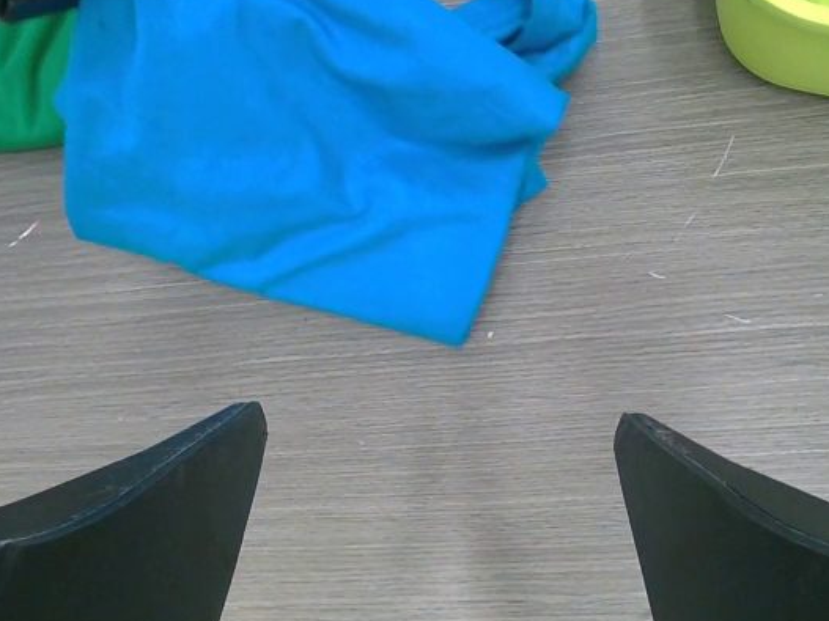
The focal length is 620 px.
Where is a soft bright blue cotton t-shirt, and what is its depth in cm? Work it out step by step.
Pixel: (307, 142)
Endpoints: (71, 54), (542, 174)
Size in pixels = sqrt((542 - 71)**2 + (174 - 54)**2) = 486 px
True size ~ 23.1 cm
Distance from the camera = focal length * true size / size in pixels = 620 * 23.1 / 486 = 29.5 cm
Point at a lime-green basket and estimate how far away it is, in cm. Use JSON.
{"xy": [788, 29], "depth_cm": 28.9}
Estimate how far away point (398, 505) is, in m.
0.323
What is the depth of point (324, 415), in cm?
33.9
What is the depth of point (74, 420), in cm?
35.8
